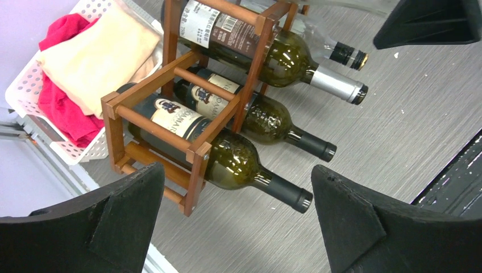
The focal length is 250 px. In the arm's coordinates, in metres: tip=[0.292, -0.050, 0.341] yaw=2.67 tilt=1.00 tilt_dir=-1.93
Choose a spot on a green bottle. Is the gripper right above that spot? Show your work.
Green bottle: at (236, 172)
Spot straight below the gripper: (260, 166)
Error right in the picture ≈ -0.028 m
Error up in the picture ≈ -0.006 m
Picture right, in the arm's axes = (cos(yaw), sin(yaw)) = (cos(2.67), sin(2.67)) = (-0.891, 0.454)
Picture up, in the arm's axes = (-sin(yaw), cos(yaw)) = (-0.454, -0.891)
Move = error right × picture right + error up × picture up = -0.028 × (-0.891, 0.454) + (-0.006) × (-0.454, -0.891) = (0.028, -0.007) m
Target = tip + move = (0.292, -0.050) + (0.028, -0.007) = (0.320, -0.057) m
Distance to move = √(0.028² + (-0.007)²) = 0.029 m
Lined up (within 0.02 m)? 0.029 ≥ 0.02, so no
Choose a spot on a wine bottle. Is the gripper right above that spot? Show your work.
Wine bottle: at (268, 127)
Spot straight below the gripper: (260, 166)
Error right in the picture ≈ 0.008 m
Error up in the picture ≈ 0.058 m
Picture right, in the arm's axes = (cos(yaw), sin(yaw)) = (cos(2.67), sin(2.67)) = (-0.891, 0.454)
Picture up, in the arm's axes = (-sin(yaw), cos(yaw)) = (-0.454, -0.891)
Move = error right × picture right + error up × picture up = 0.008 × (-0.891, 0.454) + 0.058 × (-0.454, -0.891) = (-0.033, -0.048) m
Target = tip + move = (0.292, -0.050) + (-0.033, -0.048) = (0.259, -0.098) m
Distance to move = √((-0.033)² + (-0.048)²) = 0.058 m
Lined up (within 0.02 m)? 0.058 ≥ 0.02, so no
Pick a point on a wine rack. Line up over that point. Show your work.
Wine rack: at (126, 156)
Spot straight below the gripper: (260, 166)
Error right in the picture ≈ -0.186 m
Error up in the picture ≈ 0.013 m
Picture right, in the arm's axes = (cos(yaw), sin(yaw)) = (cos(2.67), sin(2.67)) = (-0.891, 0.454)
Picture up, in the arm's axes = (-sin(yaw), cos(yaw)) = (-0.454, -0.891)
Move = error right × picture right + error up × picture up = -0.186 × (-0.891, 0.454) + 0.013 × (-0.454, -0.891) = (0.160, -0.096) m
Target = tip + move = (0.292, -0.050) + (0.160, -0.096) = (0.452, -0.146) m
Distance to move = √(0.160² + (-0.096)²) = 0.187 m
Lined up before moving (within 0.02 m)? 0.187 ≥ 0.02, so no
